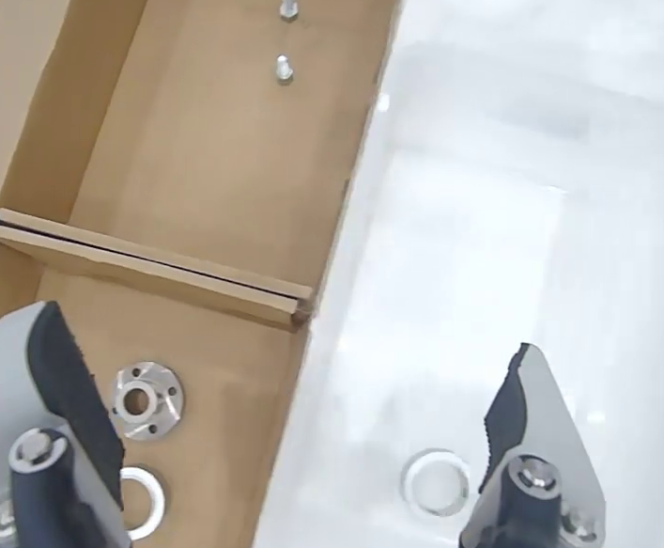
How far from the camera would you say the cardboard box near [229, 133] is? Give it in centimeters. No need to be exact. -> It's about 36 cm away.
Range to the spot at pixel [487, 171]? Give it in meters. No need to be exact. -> It's about 0.36 m away.
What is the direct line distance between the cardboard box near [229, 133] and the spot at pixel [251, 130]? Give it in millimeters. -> 17 mm
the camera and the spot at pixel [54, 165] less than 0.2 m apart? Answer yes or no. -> no
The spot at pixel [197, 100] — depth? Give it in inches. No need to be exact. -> It's about 14 in away.
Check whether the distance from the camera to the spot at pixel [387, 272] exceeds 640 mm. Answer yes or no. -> no
